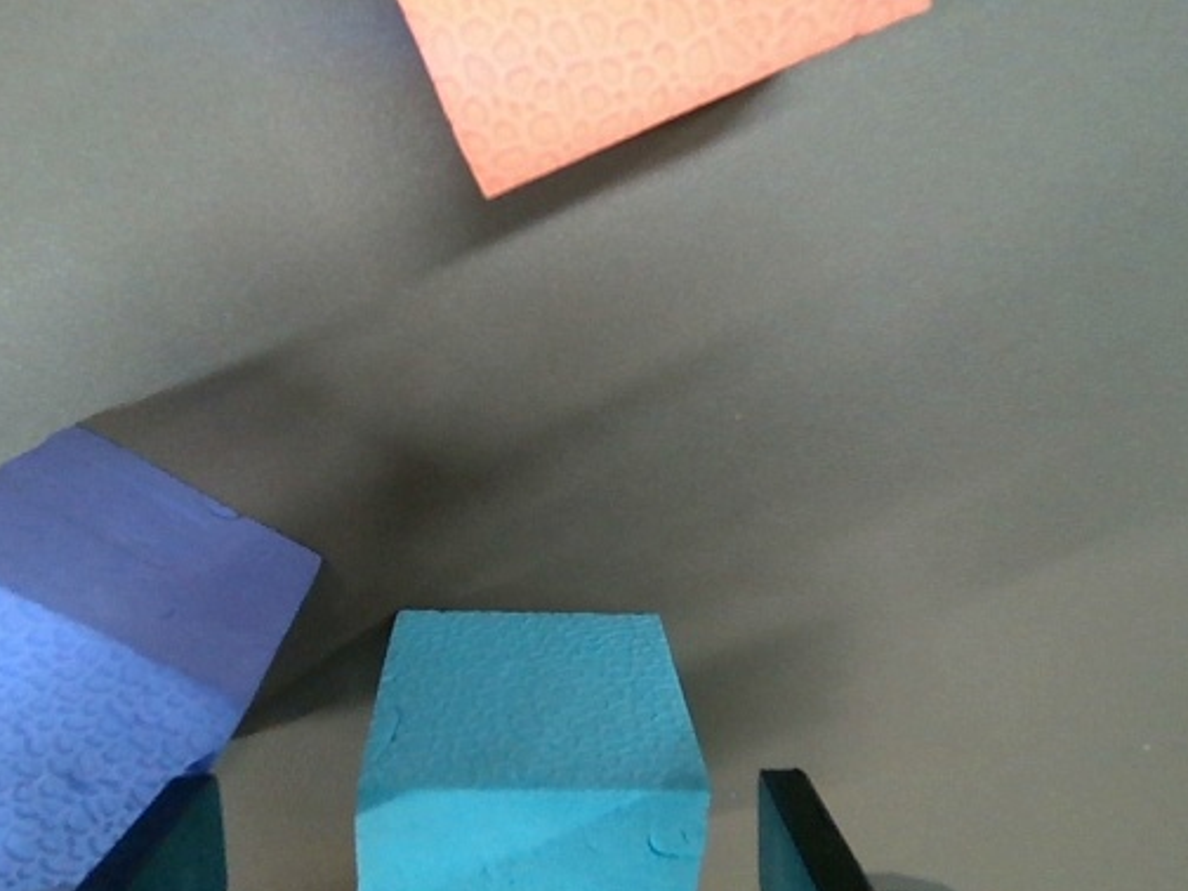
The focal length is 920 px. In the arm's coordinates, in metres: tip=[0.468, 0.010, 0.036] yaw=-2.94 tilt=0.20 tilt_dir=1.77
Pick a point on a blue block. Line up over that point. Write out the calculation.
Blue block: at (533, 790)
Going straight down, the gripper lands at: (492, 786)
Offset right in the picture: about 0.007 m
Offset up in the picture: about 0.011 m
Picture right, in the arm's axes = (cos(yaw), sin(yaw)) = (cos(-2.94), sin(-2.94)) = (-0.980, -0.200)
Picture up, in the arm's axes = (-sin(yaw), cos(yaw)) = (0.200, -0.980)
Move = offset right * picture right + offset up * picture up = 0.007 * (-0.980, -0.200) + 0.011 * (0.200, -0.980) = (-0.005, -0.012) m
Target = tip + move = (0.468, 0.010) + (-0.005, -0.012) = (0.463, -0.002) m
Length of the move = sqrt((-0.005)^2 + (-0.012)^2) = 0.013 m
Lined up before the move (within 0.02 m)? 0.013 < 0.02, so yes
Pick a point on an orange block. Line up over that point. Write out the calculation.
Orange block: at (576, 12)
Going straight down, the gripper lands at: (492, 786)
Offset right in the picture: about 0.014 m
Offset up in the picture: about 0.124 m
Picture right, in the arm's axes = (cos(yaw), sin(yaw)) = (cos(-2.94), sin(-2.94)) = (-0.980, -0.200)
Picture up, in the arm's axes = (-sin(yaw), cos(yaw)) = (0.200, -0.980)
Move = offset right * picture right + offset up * picture up = 0.014 * (-0.980, -0.200) + 0.124 * (0.200, -0.980) = (0.011, -0.124) m
Target = tip + move = (0.468, 0.010) + (0.011, -0.124) = (0.479, -0.114) m
Length of the move = sqrt(0.011^2 + (-0.124)^2) = 0.124 m
Lined up before the move (within 0.02 m)? 0.124 >= 0.02, so no
